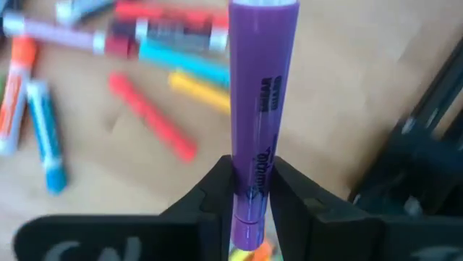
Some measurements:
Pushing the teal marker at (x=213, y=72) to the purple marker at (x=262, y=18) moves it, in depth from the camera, closer
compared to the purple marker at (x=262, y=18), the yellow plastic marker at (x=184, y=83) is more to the left in this shot.
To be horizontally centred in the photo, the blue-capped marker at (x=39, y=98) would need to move right.
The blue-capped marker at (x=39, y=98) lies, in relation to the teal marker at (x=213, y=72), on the left side of it in the image.
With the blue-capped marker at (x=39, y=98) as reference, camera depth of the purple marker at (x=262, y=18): closer.
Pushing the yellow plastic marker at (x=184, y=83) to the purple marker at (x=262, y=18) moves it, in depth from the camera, closer
